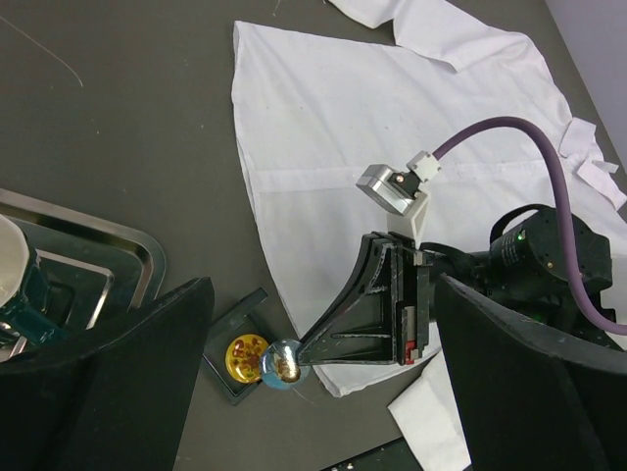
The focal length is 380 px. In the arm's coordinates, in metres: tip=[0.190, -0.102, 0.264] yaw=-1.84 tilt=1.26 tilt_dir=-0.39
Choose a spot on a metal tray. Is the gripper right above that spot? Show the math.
Metal tray: at (103, 265)
Where the gripper would land: (232, 342)
Gap right in the picture ≈ -0.123 m
Gap up in the picture ≈ 0.065 m
Picture right, in the arm's axes = (cos(yaw), sin(yaw)) = (cos(-1.84), sin(-1.84)) = (-0.266, -0.964)
Picture up, in the arm's axes = (-sin(yaw), cos(yaw)) = (0.964, -0.266)
Move = gap right × picture right + gap up × picture up = -0.123 × (-0.266, -0.964) + 0.065 × (0.964, -0.266) = (0.095, 0.101) m
Goal = tip + move = (0.190, -0.102) + (0.095, 0.101) = (0.285, -0.001) m
Distance to move = √(0.095² + 0.101²) = 0.139 m
Lined up (within 0.02 m)? 0.139 ≥ 0.02, so no
